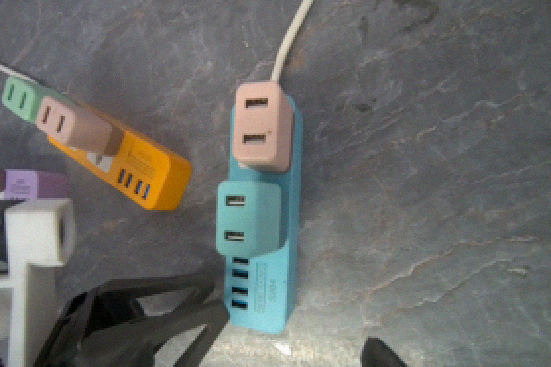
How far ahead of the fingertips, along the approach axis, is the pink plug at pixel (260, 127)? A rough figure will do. 3 inches
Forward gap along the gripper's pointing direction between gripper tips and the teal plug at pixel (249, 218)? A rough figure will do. 2 inches
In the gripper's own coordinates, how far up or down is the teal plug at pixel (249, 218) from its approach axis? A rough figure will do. up by 1 inch
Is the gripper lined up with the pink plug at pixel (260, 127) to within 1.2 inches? no
